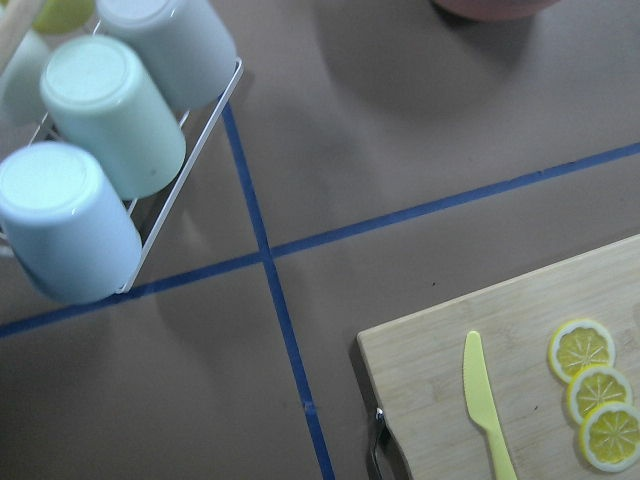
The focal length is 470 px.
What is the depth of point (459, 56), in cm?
44.4
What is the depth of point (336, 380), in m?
0.399
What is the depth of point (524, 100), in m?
0.443
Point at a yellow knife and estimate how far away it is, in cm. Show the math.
Pixel: (481, 405)
Opposite edges: (468, 411), (494, 405)
Span in pixels = sqrt((494 - 468)^2 + (411 - 405)^2) = 27 px
Real span: about 2.3 cm
Depth = focal length * real span / span in pixels = 470 * 2.3 / 27 = 40.0 cm
